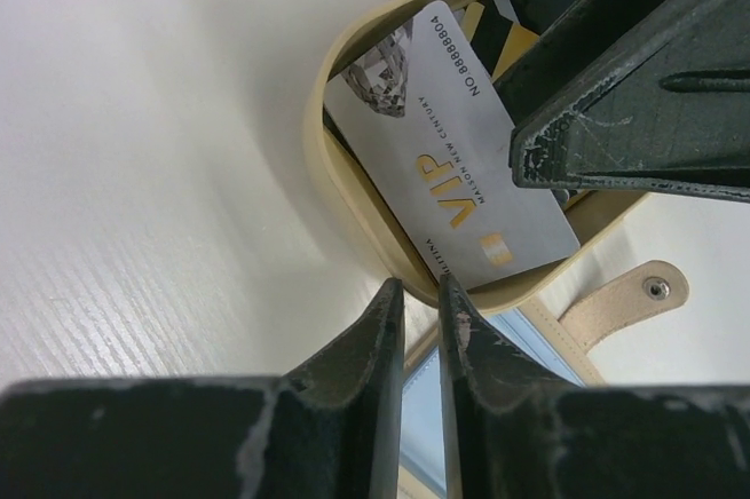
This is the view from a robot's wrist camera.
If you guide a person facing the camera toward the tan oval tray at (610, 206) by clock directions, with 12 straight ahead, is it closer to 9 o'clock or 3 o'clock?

9 o'clock

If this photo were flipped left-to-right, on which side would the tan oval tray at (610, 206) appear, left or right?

left

